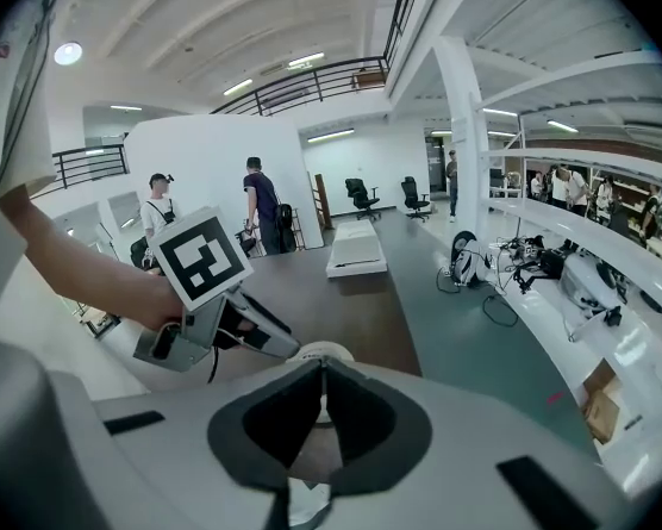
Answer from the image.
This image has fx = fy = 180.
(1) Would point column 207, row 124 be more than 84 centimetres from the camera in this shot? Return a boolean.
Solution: True
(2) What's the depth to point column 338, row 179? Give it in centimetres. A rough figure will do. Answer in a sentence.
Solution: The range from the camera to point column 338, row 179 is 481 centimetres.
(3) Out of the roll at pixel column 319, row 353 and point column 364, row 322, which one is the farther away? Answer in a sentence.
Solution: As for the roll at pixel column 319, row 353 and point column 364, row 322, the farther away is point column 364, row 322.
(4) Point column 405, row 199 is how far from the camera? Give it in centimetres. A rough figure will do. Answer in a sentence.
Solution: Looking through the camera, point column 405, row 199 is about 490 centimetres away.
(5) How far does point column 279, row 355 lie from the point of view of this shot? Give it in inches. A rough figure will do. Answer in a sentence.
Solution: Point column 279, row 355 lies at roughly 8 inches from the camera.
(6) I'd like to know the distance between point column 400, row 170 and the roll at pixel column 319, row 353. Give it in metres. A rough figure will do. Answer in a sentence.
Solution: The segment joining point column 400, row 170 and the roll at pixel column 319, row 353 has a length of 5.49 metres.
